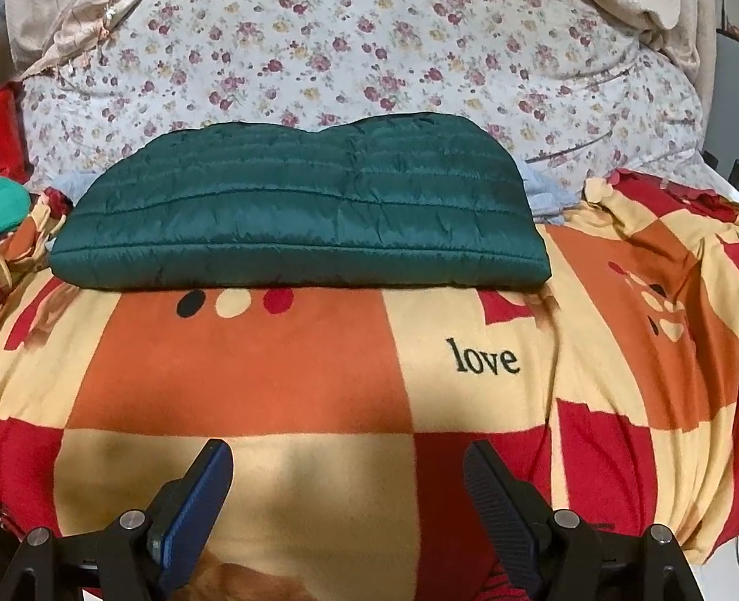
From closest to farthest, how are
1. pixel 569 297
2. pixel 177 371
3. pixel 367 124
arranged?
pixel 177 371 < pixel 569 297 < pixel 367 124

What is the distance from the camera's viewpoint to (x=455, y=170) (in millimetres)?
312

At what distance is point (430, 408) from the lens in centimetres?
21.7

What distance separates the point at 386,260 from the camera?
0.870 ft

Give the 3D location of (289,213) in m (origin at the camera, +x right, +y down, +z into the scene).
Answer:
(-0.058, -0.065, 0.257)

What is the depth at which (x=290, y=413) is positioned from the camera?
0.704 ft

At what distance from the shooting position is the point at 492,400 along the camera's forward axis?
221 millimetres

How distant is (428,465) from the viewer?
191 mm

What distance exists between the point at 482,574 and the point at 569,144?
623mm

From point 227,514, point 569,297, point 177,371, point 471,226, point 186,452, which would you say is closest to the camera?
point 227,514

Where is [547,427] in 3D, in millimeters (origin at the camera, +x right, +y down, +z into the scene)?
(114, 75, 198)

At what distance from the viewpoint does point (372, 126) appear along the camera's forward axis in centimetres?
40.9

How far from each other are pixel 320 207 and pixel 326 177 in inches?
1.53

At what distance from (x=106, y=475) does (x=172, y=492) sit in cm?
17.4

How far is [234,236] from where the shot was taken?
0.255 meters

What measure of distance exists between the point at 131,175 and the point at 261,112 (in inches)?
10.53

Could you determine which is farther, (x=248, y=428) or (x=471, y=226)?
(x=471, y=226)

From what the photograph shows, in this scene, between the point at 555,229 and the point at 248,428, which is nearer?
the point at 248,428

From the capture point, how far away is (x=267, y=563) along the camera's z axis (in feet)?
0.516

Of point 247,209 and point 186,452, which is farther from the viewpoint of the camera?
point 247,209

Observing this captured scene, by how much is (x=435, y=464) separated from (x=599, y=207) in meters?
0.525

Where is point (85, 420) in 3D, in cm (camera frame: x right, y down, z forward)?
(-21.0, 8.2, 19.6)

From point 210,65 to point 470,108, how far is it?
0.437 m
